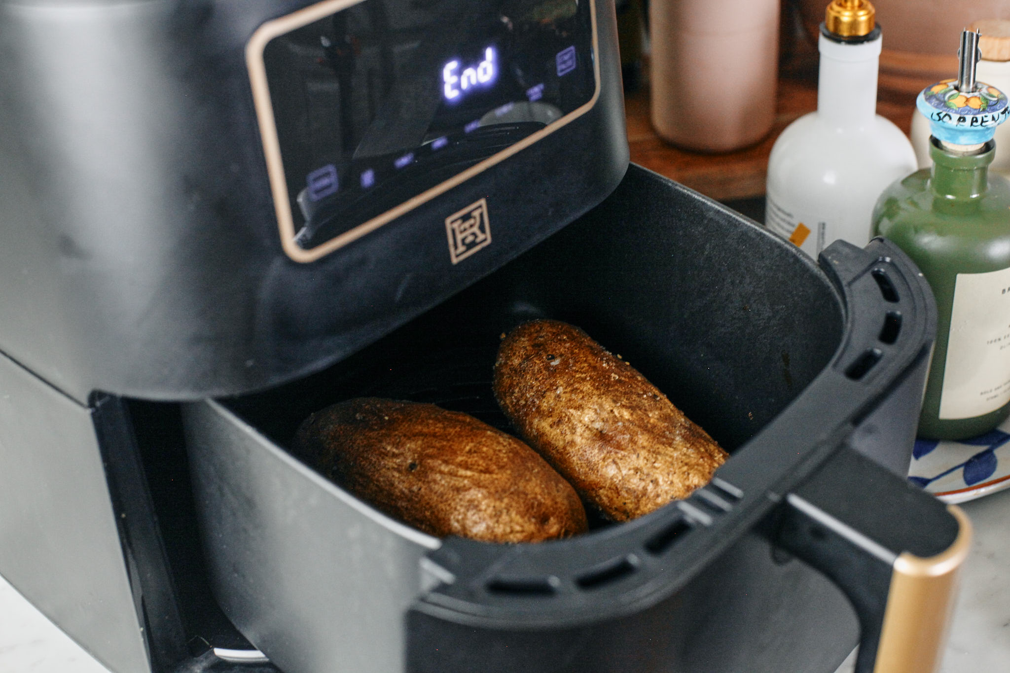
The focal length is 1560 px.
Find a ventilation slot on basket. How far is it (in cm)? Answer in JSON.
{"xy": [524, 586], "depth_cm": 48.4}
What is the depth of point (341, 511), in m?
0.52
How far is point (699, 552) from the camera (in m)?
0.49
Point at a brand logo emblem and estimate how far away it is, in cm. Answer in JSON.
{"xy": [468, 230], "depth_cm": 56.2}
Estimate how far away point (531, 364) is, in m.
0.68
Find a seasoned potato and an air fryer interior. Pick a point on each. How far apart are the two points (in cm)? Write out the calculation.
Seasoned potato: pixel (440, 470), depth ~ 61.2 cm
Air fryer interior: pixel (620, 302), depth ~ 68.9 cm
Offset in the image plane ~ 10.2 cm
Depth offset = 68.9 - 61.2 = 7.7 cm
Straight-line distance = sqrt(offset in the image plane**2 + depth offset**2) = sqrt(10.2**2 + 7.7**2) = 12.8 cm
